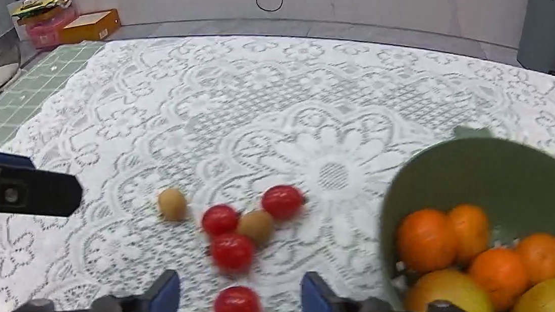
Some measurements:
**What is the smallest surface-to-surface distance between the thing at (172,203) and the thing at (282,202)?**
2.6 in

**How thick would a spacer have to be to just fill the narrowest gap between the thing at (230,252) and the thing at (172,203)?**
2.0 in

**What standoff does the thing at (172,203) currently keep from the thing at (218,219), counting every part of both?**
1.0 in

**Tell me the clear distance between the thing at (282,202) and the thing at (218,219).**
0.9 in

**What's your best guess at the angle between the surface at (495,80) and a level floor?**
0°

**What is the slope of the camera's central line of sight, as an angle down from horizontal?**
41°

